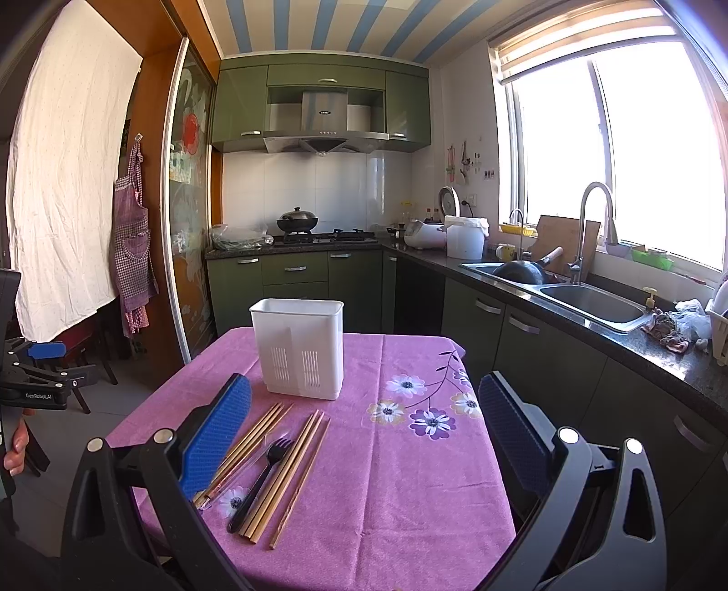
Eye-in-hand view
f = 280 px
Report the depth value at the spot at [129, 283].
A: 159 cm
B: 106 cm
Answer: B
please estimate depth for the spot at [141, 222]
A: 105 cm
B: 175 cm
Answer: A
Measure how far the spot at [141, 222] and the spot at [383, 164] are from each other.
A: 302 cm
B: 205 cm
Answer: B
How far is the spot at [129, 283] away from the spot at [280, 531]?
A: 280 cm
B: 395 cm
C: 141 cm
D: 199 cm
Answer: C
